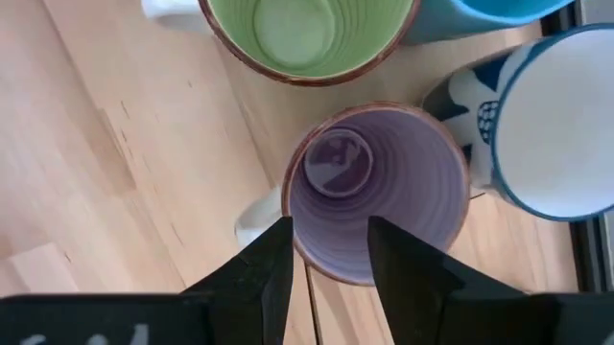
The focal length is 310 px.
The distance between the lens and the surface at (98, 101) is 25.5 cm.
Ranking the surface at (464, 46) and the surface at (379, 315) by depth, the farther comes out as the surface at (379, 315).
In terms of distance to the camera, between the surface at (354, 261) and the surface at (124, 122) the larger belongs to the surface at (124, 122).
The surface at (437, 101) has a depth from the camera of 18.7 cm.
